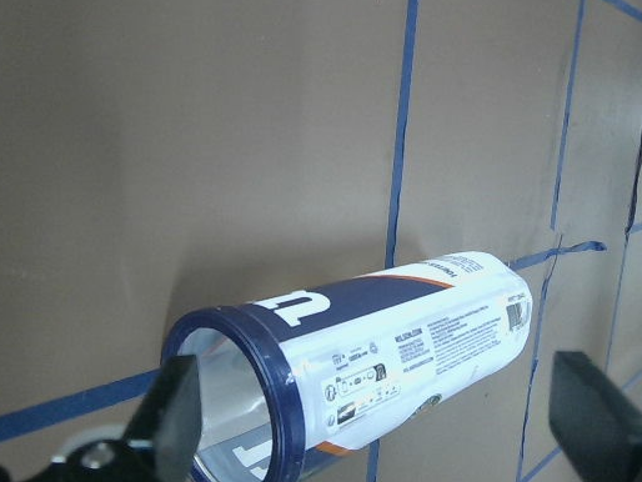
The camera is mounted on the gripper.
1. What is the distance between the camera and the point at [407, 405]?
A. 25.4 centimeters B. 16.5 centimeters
A
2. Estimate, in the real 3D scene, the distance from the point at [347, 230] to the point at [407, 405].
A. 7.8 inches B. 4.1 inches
B
